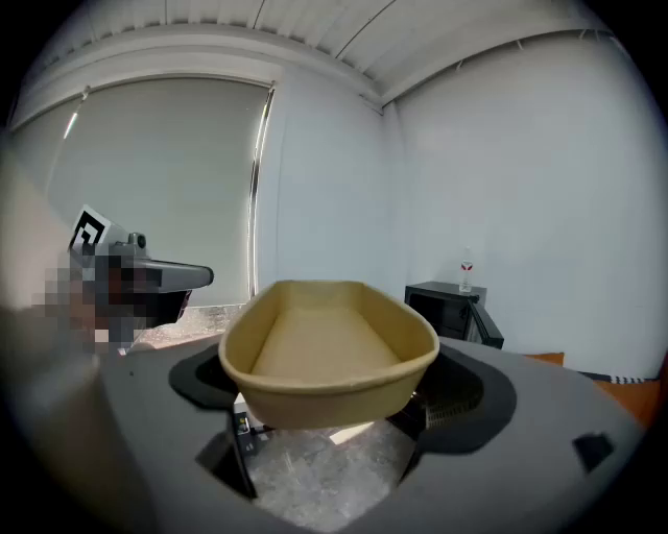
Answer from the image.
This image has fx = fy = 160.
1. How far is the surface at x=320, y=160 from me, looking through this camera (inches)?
Depth: 35.3 in.
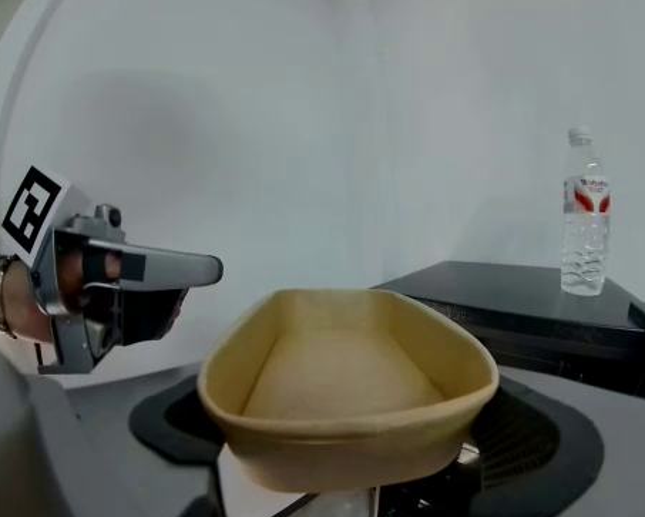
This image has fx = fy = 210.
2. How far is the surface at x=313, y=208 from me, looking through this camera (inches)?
Depth: 24.9 in.
